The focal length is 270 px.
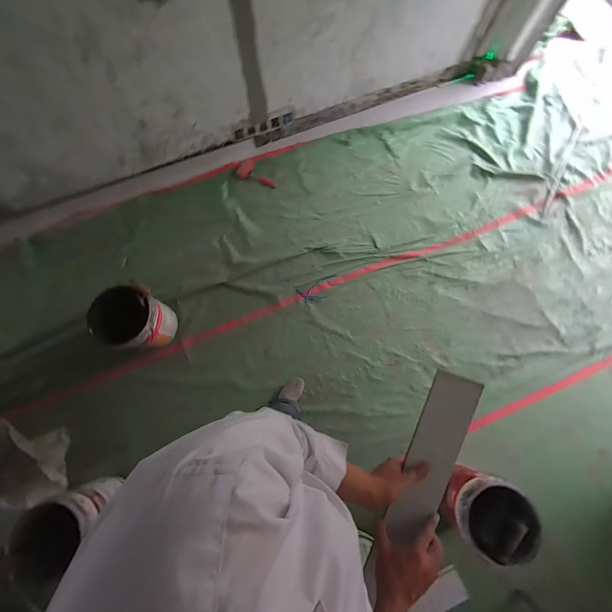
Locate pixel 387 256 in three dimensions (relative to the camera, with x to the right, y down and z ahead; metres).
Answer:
(0.537, -0.322, 1.797)

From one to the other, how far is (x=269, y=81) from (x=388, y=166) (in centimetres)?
93.4

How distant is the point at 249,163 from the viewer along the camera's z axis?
6.398 ft

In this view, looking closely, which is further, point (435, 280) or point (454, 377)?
point (435, 280)

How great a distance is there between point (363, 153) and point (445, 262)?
3.206 ft

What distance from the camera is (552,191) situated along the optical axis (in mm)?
1904

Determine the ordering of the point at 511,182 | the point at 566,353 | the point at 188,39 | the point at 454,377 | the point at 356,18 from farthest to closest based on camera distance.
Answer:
the point at 511,182, the point at 566,353, the point at 356,18, the point at 188,39, the point at 454,377

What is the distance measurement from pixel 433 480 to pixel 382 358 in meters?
1.110

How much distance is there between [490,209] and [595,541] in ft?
6.868

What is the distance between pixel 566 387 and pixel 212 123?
2750 mm

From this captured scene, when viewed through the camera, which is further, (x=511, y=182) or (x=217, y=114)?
(x=511, y=182)

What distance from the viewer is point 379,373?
1641mm

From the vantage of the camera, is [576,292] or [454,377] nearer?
[454,377]

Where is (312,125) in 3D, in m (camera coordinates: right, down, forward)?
(0.045, -1.331, 2.018)

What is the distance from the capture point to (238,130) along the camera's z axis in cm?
182.2

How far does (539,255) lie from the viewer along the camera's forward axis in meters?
1.806

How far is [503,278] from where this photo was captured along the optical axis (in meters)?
1.781

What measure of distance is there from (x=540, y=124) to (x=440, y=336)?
1823 mm

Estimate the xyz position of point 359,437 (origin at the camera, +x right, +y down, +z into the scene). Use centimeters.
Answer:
(29.3, 72.5, 151.2)

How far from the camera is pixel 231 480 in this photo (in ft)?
0.581

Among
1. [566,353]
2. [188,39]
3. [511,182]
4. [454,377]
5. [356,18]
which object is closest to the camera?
[454,377]

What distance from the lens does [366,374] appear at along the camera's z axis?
1.639 metres

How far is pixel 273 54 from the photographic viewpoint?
4.952 feet
